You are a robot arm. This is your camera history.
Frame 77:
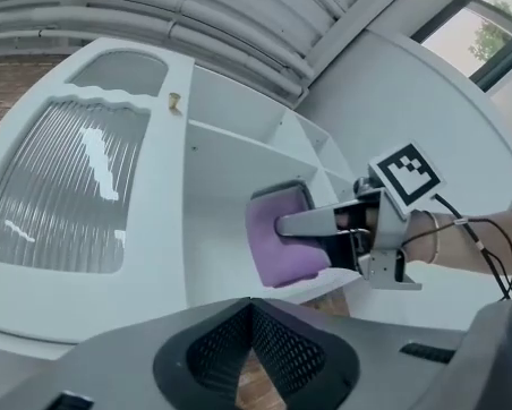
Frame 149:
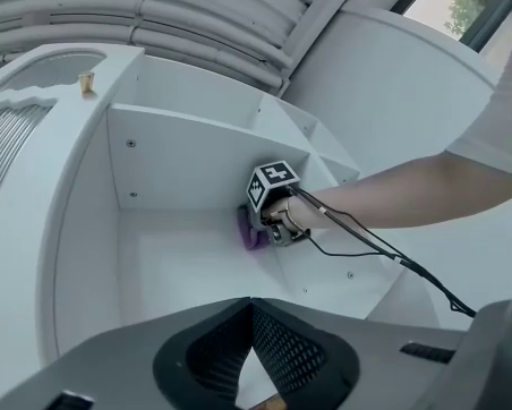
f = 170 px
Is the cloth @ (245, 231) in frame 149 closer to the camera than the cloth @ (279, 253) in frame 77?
Nope
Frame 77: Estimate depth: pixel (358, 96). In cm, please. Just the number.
97.0
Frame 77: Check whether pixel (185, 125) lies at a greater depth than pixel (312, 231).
Yep
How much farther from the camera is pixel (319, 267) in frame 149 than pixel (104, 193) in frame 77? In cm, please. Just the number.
21.0
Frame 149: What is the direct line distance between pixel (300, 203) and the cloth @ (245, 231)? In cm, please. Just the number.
21.3
